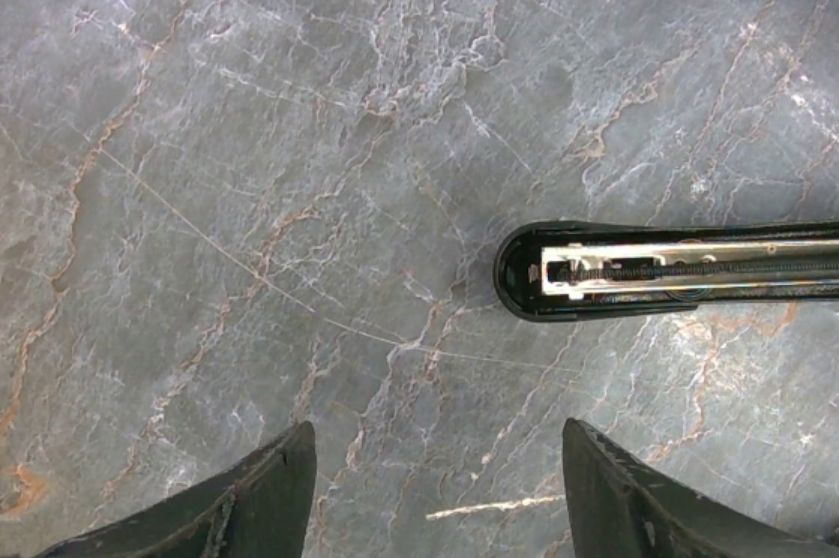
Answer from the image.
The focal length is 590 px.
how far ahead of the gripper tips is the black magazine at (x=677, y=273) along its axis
2.0 inches.
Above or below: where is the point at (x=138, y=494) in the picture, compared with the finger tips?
Below.
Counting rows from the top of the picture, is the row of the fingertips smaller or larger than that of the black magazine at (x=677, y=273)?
Larger.
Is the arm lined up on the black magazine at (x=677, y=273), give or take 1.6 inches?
No.
